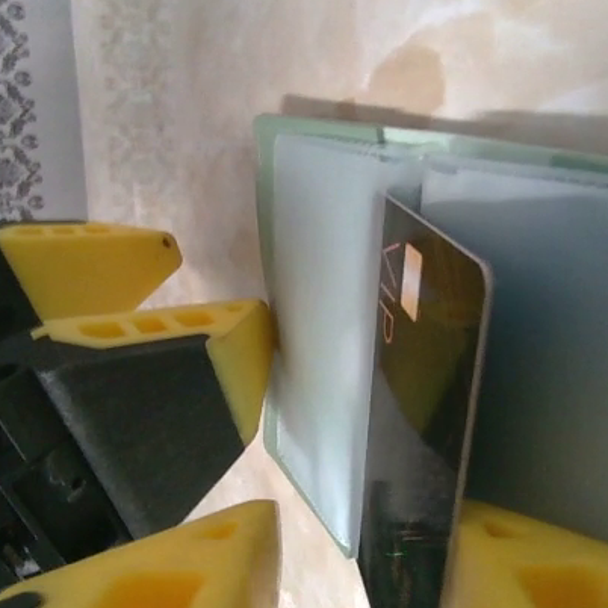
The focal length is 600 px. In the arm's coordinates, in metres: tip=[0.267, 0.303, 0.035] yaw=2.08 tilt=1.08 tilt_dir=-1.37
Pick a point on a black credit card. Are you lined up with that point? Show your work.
Black credit card: at (427, 389)
Where the gripper would land if it went straight down: (423, 509)
Error right in the image ≈ -0.001 m
Error up in the image ≈ 0.020 m
Image right, in the arm's axes = (cos(yaw), sin(yaw)) = (cos(2.08), sin(2.08)) = (-0.487, 0.873)
Image up, in the arm's axes = (-sin(yaw), cos(yaw)) = (-0.873, -0.487)
Move = error right * image right + error up * image up = -0.001 * (-0.487, 0.873) + 0.020 * (-0.873, -0.487) = (-0.017, -0.011) m
New position = tip + move = (0.267, 0.303) + (-0.017, -0.011) = (0.250, 0.292) m
Distance to move = sqrt((-0.017)^2 + (-0.011)^2) = 0.02025 m
Lined up (within 0.02 m)? 0.02025 >= 0.02, so no
